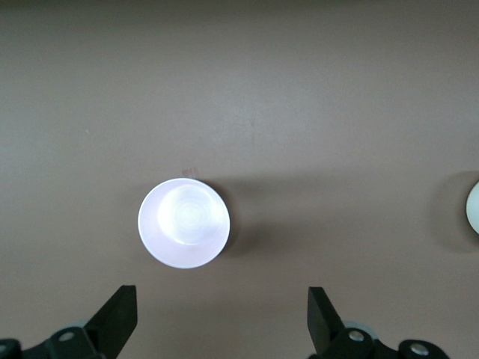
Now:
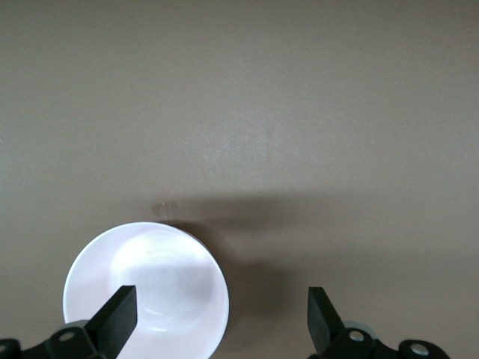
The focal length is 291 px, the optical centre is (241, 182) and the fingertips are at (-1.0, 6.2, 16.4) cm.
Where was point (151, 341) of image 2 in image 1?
[185, 250]
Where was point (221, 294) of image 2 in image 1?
[225, 222]
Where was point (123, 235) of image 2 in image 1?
[168, 187]
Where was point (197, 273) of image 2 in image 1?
[211, 211]
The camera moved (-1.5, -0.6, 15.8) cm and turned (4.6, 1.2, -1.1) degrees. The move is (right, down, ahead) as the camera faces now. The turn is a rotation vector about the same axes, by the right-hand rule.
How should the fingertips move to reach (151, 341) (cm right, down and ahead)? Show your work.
In image 1: (185, 250)
Lens distortion: small
With the camera's turn undone = (185, 250) rotated by (-4.6, -1.2, 1.1) degrees = (176, 274)
Shift in y = 274 - 341 = -67 px
Pixels from centre = 274 - 182 = 92 px
Depth = (focal length * move down - pixels from centre * move ahead) / shift = (291 * (-0.6) - 92 * 15.8) / (-67) = (-174.6 - 1453.6) / (-67) = -1628.2 / (-67) = 24.3 cm
Right of the camera: about -7.6 cm
Down from the camera: about 13.5 cm
From the fingertips = (right, down, depth) - fingertips = (-7.6, 13.5, 24.3) - (-1.0, 6.2, 16.4) = (-6.6, 7.3, 7.9) cm
Between the fingers? no
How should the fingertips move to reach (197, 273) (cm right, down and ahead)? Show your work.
In image 1: (211, 211)
Lens distortion: small
With the camera's turn undone = (211, 211) rotated by (-4.6, -1.2, 1.1) degrees = (204, 234)
Shift in y = 234 - 273 = -39 px
Pixels from centre = 234 - 182 = 52 px
Depth = (focal length * move down - pixels from centre * move ahead) / shift = (291 * (-0.6) - 52 * 15.8) / (-39) = (-174.6 - 821.6) / (-39) = -996.2 / (-39) = 25.5 cm
Right of the camera = (x - centre x) * depth / focal length = (197 - 241) * 25.5 / 291 = -3.9 cm
Down from the camera = (y - centre y) * depth / focal length = (273 - 182) * 25.5 / 291 = 8.0 cm
From the fingertips = (right, down, depth) - fingertips = (-3.9, 8.0, 25.5) - (-1.0, 6.2, 16.4) = (-2.9, 1.8, 9.1) cm
Between the fingers? no
